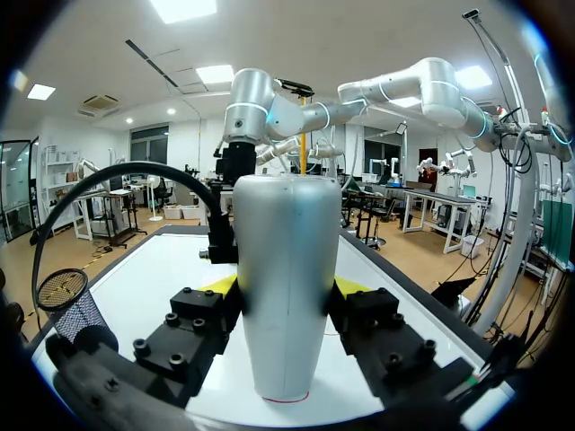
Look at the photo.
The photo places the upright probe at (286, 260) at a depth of 0.08 m.
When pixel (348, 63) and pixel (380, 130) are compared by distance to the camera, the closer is pixel (348, 63).
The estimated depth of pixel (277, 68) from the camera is 2.44 m.
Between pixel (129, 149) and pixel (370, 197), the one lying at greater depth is pixel (129, 149).
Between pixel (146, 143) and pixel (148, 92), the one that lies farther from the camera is pixel (146, 143).
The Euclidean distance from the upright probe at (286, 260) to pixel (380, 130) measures 6.66 m.
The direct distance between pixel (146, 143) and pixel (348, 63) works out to 5.78 m.
